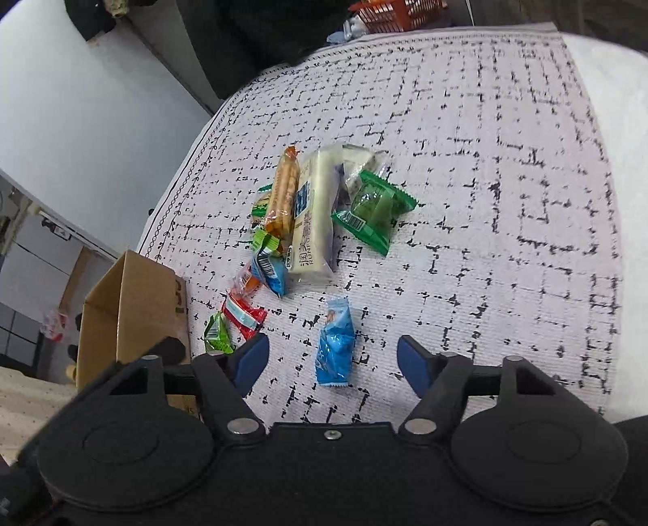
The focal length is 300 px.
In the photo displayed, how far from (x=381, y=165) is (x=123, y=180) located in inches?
53.92

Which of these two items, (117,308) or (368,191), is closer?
(368,191)

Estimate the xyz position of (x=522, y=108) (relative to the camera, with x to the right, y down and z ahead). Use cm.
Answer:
(19.7, -16.6, 23.7)

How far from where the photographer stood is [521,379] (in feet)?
0.243

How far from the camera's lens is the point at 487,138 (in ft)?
0.794

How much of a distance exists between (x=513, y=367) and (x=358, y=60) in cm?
49.9

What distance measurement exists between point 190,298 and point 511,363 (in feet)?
1.183

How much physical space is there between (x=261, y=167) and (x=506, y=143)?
30.7 centimetres

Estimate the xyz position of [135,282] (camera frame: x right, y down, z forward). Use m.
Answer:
(-0.218, 0.017, 0.282)

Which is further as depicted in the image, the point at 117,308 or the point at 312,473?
the point at 117,308

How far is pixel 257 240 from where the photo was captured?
27.3 cm

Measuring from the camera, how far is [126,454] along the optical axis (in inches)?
1.54

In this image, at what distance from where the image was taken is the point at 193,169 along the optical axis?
49.6 cm

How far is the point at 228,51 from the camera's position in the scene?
472 mm

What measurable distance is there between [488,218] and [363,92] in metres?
0.263

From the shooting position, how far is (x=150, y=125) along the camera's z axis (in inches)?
46.36

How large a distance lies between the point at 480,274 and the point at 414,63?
32.7 centimetres

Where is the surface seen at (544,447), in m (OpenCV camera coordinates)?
(0.042, 0.036, 0.041)

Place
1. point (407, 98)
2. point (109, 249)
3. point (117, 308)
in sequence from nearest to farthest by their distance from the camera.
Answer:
point (407, 98) → point (117, 308) → point (109, 249)

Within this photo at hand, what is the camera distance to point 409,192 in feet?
0.844

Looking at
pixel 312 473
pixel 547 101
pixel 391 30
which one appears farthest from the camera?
pixel 391 30

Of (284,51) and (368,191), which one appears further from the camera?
(284,51)

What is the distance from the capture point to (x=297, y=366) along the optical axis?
0.237 metres
